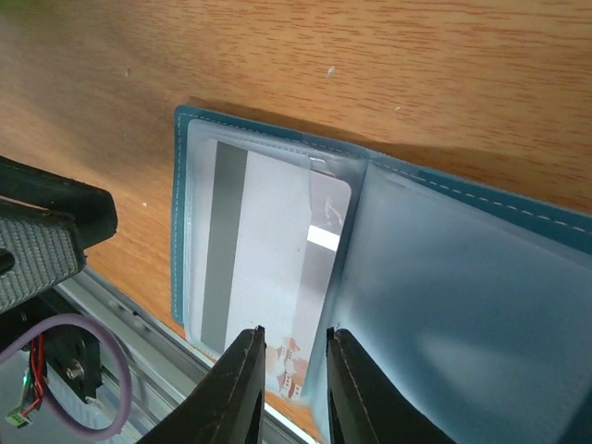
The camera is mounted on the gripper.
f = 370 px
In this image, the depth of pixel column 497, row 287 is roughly 8.4 cm.
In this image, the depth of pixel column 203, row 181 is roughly 13.1 cm.
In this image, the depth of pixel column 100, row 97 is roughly 17.9 cm.
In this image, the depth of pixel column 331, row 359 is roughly 8.3 cm.
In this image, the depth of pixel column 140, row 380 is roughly 23.1 cm.
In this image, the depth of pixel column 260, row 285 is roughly 12.7 cm.
